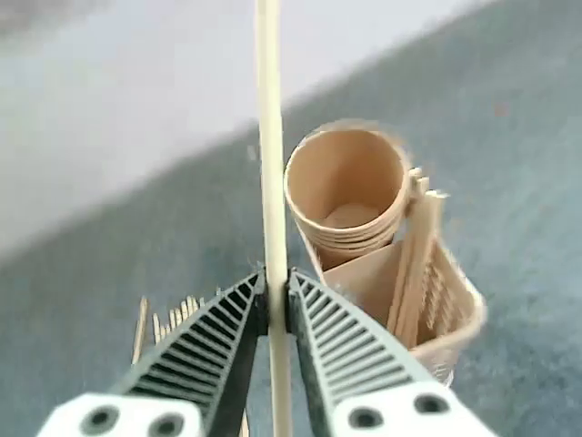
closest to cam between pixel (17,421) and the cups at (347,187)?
the cups at (347,187)
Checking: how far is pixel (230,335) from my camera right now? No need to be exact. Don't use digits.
four inches
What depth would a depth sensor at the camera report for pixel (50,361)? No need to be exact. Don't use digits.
seventeen inches
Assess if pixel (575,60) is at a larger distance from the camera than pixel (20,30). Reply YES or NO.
YES
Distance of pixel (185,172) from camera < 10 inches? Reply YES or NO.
NO
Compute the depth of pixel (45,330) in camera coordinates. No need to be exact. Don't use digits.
eighteen inches
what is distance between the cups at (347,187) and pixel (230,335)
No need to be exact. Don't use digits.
eight inches
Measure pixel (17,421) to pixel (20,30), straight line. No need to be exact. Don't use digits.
fourteen inches
